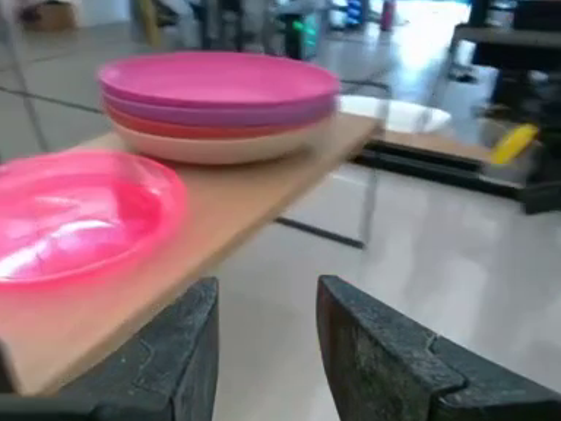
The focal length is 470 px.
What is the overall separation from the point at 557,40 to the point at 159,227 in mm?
864

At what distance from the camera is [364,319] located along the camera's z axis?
3.23 inches

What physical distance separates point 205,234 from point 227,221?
0.76 inches

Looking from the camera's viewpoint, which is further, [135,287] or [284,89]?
[284,89]

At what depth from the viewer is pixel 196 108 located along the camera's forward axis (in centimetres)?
31.0

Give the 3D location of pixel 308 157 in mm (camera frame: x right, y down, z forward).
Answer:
(22, -43, 391)

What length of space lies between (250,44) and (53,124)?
2386 mm

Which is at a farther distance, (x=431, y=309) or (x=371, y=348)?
(x=431, y=309)

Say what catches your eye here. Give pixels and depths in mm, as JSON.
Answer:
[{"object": "shelf", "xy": [237, 202], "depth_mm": 318}]

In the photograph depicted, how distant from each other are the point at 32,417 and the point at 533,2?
1.111 meters

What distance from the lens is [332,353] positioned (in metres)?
0.094

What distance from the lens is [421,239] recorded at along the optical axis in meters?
0.571

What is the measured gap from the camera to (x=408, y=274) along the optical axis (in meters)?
0.508

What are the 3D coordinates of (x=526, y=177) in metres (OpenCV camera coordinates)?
(0.324, -0.043, 0.667)

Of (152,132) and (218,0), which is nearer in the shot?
(152,132)

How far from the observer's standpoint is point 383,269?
514 millimetres

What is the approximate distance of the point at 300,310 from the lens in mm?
448

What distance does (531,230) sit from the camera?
597 millimetres
